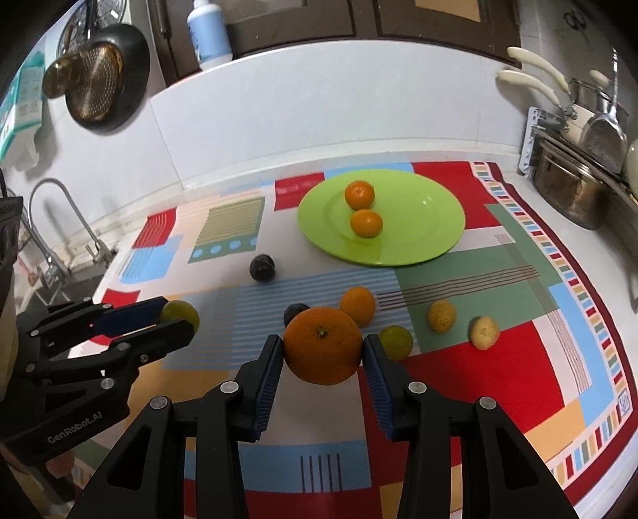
Tell me the distance from the camera to the point at column 127, row 375.
a) 0.077 m
b) 0.045 m
a
Compared with the point at column 117, row 250, is the point at column 463, row 86 closer to the camera?
a) No
b) Yes
b
Depth comparison between the point at column 495, row 130 and the point at column 364, row 299: which is farther?
a) the point at column 364, row 299
b) the point at column 495, row 130
b
Please report the distance between the lens and the point at column 286, row 441.
a) 0.515 m
b) 0.279 m
c) 0.950 m
d) 0.151 m
d
What is the distance between the camera and the point at column 132, row 400?
a) 0.103 m
b) 0.176 m
c) 0.061 m
d) 0.036 m
b
What is the distance between the point at column 117, row 250 and the point at column 463, row 86, measured point to point?
a) 0.764 m
b) 0.423 m
c) 0.234 m
d) 0.129 m
a
